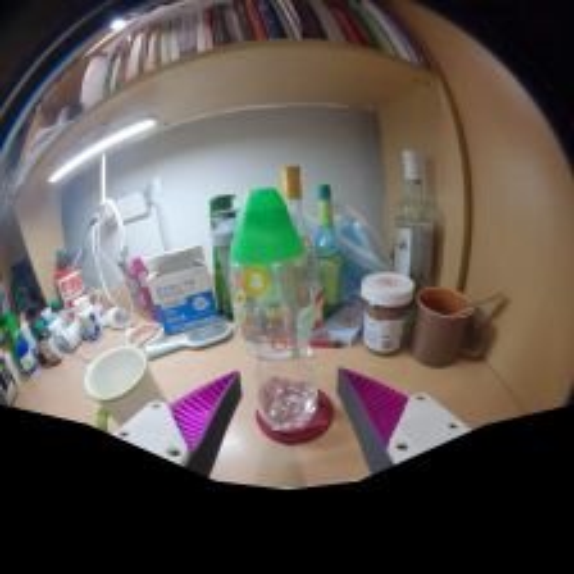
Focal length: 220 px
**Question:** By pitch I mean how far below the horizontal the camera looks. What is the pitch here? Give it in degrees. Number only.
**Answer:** 23

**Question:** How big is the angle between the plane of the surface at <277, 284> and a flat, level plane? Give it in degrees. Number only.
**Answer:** 82

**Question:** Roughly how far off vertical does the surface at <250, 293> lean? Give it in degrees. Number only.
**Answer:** 9

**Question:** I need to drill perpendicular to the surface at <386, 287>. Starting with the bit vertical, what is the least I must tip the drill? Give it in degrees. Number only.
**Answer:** 3

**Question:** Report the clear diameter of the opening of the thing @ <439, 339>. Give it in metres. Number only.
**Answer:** 0.09

